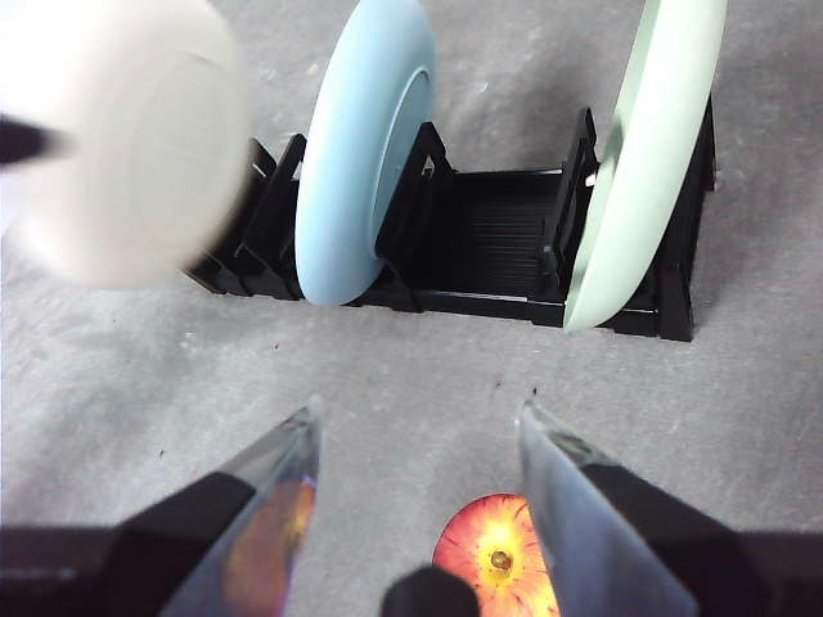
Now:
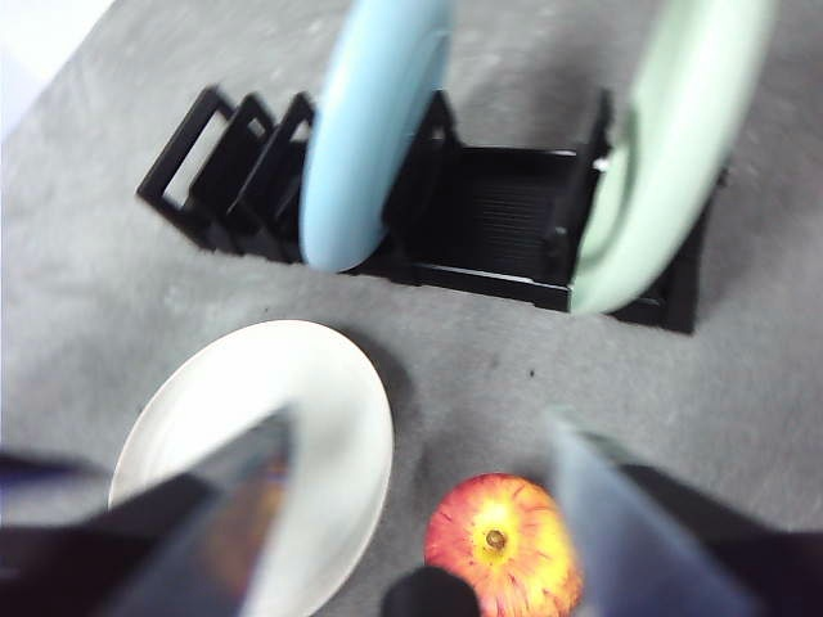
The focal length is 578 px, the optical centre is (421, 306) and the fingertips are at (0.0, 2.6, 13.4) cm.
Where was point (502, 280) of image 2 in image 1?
[500, 301]
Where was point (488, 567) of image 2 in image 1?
[494, 589]
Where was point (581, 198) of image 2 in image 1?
[569, 214]
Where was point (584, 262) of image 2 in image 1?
[575, 277]
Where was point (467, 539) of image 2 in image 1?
[472, 561]
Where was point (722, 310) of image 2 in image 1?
[719, 315]
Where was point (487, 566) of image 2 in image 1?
[494, 587]
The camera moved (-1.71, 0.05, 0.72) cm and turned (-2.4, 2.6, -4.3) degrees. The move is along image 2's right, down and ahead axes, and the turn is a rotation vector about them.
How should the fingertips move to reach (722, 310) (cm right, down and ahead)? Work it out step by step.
Match in image 1: (719, 315)
Lens distortion: small
Without the rotation = (719, 315) rotated by (2.4, -2.6, 4.3) degrees = (686, 312)
Parallax in x = 686 - 722 = -36 px
Pixels from centre = 686 - 421 = 265 px
Depth = (focal length * move right - pixels from centre * move ahead) / parallax = (578 * (-1.71) - 265 * 0.72) / (-36) = (-988.38 - 190.8) / (-36) = -1179.18 / (-36) = 32.8 cm
Right of the camera ~ 16.9 cm
Down from the camera ~ 0.2 cm
From the fingertips = (right, down, depth) - fingertips = (16.9, 0.2, 32.8) - (0.0, 2.6, 13.4) = (16.9, -2.4, 19.4) cm
Between the fingers? no
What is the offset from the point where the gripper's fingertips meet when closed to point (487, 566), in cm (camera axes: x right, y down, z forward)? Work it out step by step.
Match in image 1: (494, 587)
Lens distortion: small
Without the rotation = (494, 587) rotated by (2.4, -2.6, 4.3) degrees = (447, 560)
Parallax in x = 447 - 487 = -40 px
Pixels from centre = 447 - 421 = 26 px
Depth = (focal length * move right - pixels from centre * move ahead) / parallax = (578 * (-1.71) - 26 * 0.72) / (-40) = (-988.38 - 18.72) / (-40) = -1007.1 / (-40) = 25.2 cm
Right of the camera = (x - centre x) * depth / focal length = (487 - 421) * 25.2 / 578 = 2.9 cm
Down from the camera = (y - centre y) * depth / focal length = (566 - 306) * 25.2 / 578 = 11.3 cm
From the fingertips = (right, down, depth) - fingertips = (2.9, 11.3, 25.2) - (0.0, 2.6, 13.4) = (2.9, 8.7, 11.8) cm
Between the fingers? no
